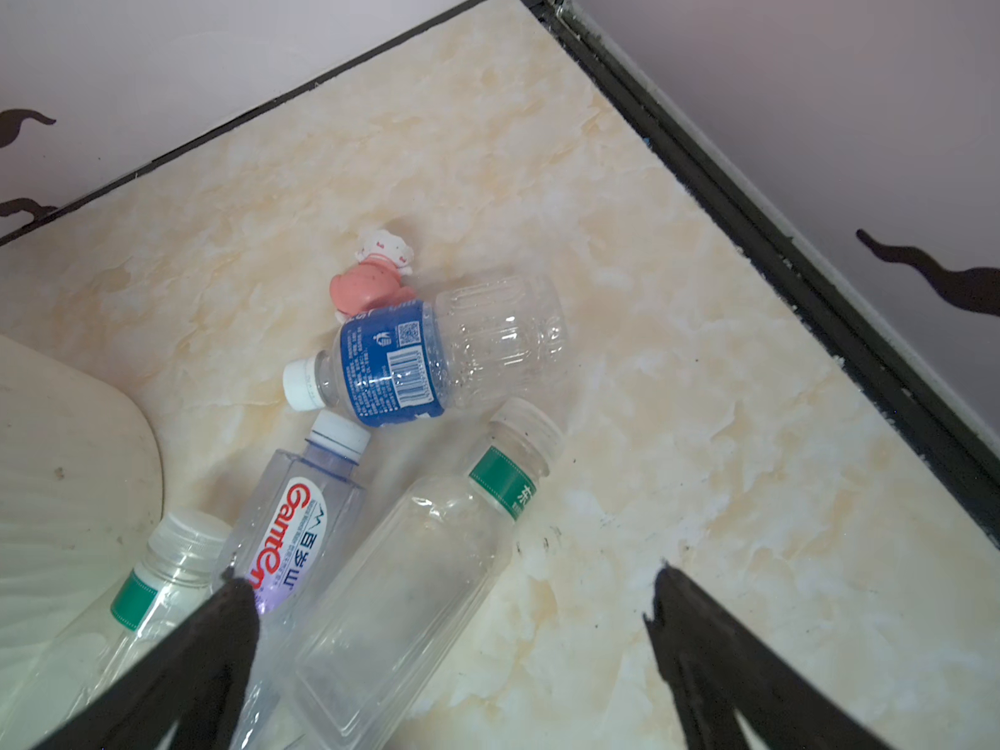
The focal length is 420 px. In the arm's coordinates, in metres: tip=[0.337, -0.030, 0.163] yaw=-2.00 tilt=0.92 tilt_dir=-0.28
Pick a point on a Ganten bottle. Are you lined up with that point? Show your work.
Ganten bottle: pixel (292, 518)
Going straight down, the gripper lands at: (511, 583)
Error right in the image ≈ -0.106 m
Error up in the image ≈ 0.027 m
Image right, in the arm's axes = (cos(yaw), sin(yaw)) = (cos(-2.00), sin(-2.00)) = (-0.416, -0.909)
Image up, in the arm's axes = (-sin(yaw), cos(yaw)) = (0.909, -0.416)
Move = error right × image right + error up × image up = -0.106 × (-0.416, -0.909) + 0.027 × (0.909, -0.416) = (0.069, 0.085) m
New position = tip + move = (0.337, -0.030) + (0.069, 0.085) = (0.406, 0.055) m
Length of the move = √(0.069² + 0.085²) = 0.109 m
Lined up (within 0.02 m)? 0.109 ≥ 0.02, so no
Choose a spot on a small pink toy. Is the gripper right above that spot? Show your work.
Small pink toy: pixel (374, 282)
Going straight down, the gripper lands at: (511, 583)
Error right in the image ≈ -0.079 m
Error up in the image ≈ 0.164 m
Image right, in the arm's axes = (cos(yaw), sin(yaw)) = (cos(-2.00), sin(-2.00)) = (-0.416, -0.909)
Image up, in the arm's axes = (-sin(yaw), cos(yaw)) = (0.909, -0.416)
Move = error right × image right + error up × image up = -0.079 × (-0.416, -0.909) + 0.164 × (0.909, -0.416) = (0.182, 0.004) m
New position = tip + move = (0.337, -0.030) + (0.182, 0.004) = (0.519, -0.026) m
Length of the move = √(0.182² + 0.004²) = 0.182 m
Lined up (within 0.02 m)? 0.182 ≥ 0.02, so no
